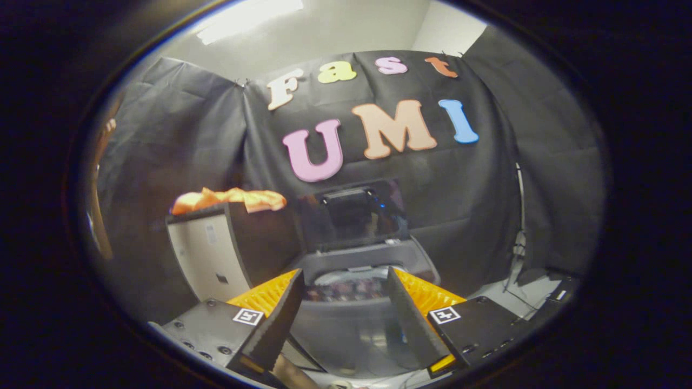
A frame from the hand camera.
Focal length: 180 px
### Tell me the distance between the camera and the surface at (283, 258).
441 mm

### Need depth of the box-like stand @ (207, 259) from the camera.
291 mm

### Say how far the surface at (339, 143) is from the box-like stand @ (207, 259).
700 mm

### Along the viewing direction, how far away is the surface at (307, 187)?
788 mm

### Taking depth into account, what's the distance between the surface at (325, 132) and the surface at (307, 187)?
308 mm

